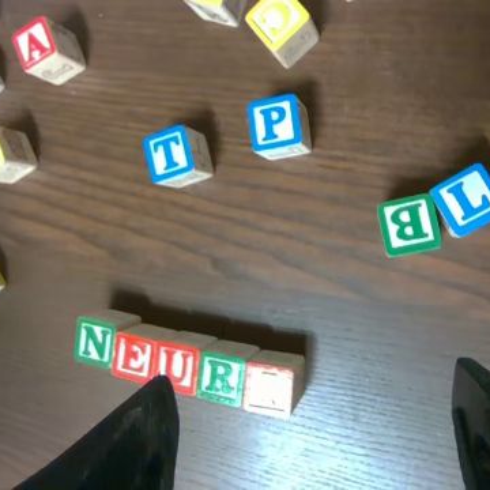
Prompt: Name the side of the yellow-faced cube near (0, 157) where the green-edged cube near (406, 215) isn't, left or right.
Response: left

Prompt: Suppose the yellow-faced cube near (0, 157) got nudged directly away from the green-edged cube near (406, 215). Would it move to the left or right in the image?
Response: left

